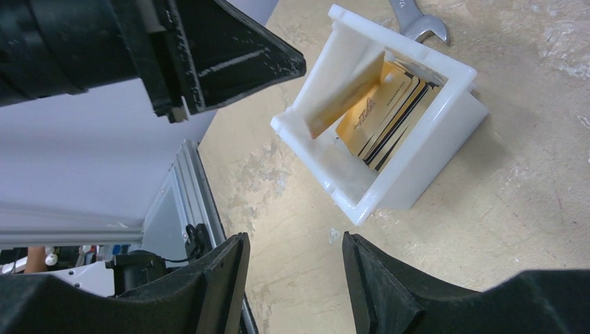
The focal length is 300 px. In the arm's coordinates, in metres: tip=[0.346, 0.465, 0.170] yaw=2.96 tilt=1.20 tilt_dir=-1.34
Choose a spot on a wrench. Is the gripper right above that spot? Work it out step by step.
Wrench: at (419, 24)
Where the gripper would land: (427, 227)
Gap right in the picture ~ 0.012 m (as if seen from straight overhead; perspective puts the point's pixel left of the landing spot)
Gap up in the picture ~ 0.182 m
Picture right, in the arm's axes = (cos(yaw), sin(yaw)) = (cos(2.96), sin(2.96)) = (-0.984, 0.181)
Picture up, in the arm's axes = (-sin(yaw), cos(yaw)) = (-0.181, -0.984)
Move = gap right * picture right + gap up * picture up = 0.012 * (-0.984, 0.181) + 0.182 * (-0.181, -0.984) = (-0.045, -0.177) m
Goal = tip + move = (0.346, 0.465) + (-0.045, -0.177) = (0.301, 0.288) m
Length of the move = sqrt((-0.045)**2 + (-0.177)**2) = 0.183 m
Lined up (within 0.02 m)? 0.183 >= 0.02, so no
